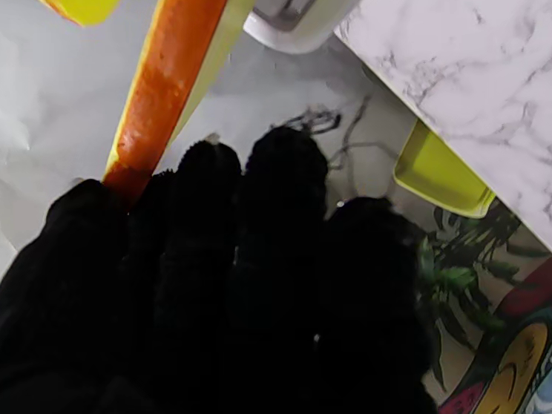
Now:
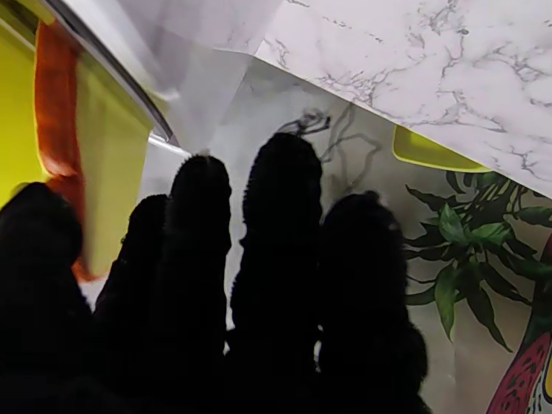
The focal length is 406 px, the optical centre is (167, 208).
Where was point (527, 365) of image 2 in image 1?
[456, 408]
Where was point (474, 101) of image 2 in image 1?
[542, 120]
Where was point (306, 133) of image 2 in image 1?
[311, 133]
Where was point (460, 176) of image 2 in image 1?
[446, 215]
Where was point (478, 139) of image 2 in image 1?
[516, 168]
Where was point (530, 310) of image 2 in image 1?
[472, 357]
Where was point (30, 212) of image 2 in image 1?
on the gripper
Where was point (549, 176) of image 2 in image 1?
out of view
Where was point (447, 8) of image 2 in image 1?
out of view
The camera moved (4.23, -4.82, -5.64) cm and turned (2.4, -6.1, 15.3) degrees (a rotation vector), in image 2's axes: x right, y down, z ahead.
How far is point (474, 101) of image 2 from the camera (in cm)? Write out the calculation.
Same point in image 1: (542, 120)
Lens distortion: small
Corrected for the turn = (542, 120) rotated by (-2.4, 6.1, -15.3) degrees = (585, 18)
Shift in x = 585 − 474 = 111 px
Pixels from centre = 585 − 167 = 418 px
Depth = (focal length × move right − pixels from centre × move ahead) ÷ shift = (406 × 4.23 − 418 × (-5.64)) ÷ 111 = (1717.38 − (-2357.52)) ÷ 111 = 4074.9 ÷ 111 = 36.7 cm
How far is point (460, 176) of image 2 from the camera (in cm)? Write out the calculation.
Same point in image 1: (446, 215)
Lens distortion: small
Corrected for the turn = (446, 215) rotated by (-2.4, 6.1, -15.3) degrees = (507, 147)
Shift in x = 507 − 460 = 47 px
Pixels from centre = 507 − 167 = 340 px
Depth = (focal length × move right − pixels from centre × move ahead) ÷ shift = (406 × 4.23 − 340 × (-5.64)) ÷ 47 = (1717.38 − (-1917.6)) ÷ 47 = 3634.98 ÷ 47 = 77.3 cm
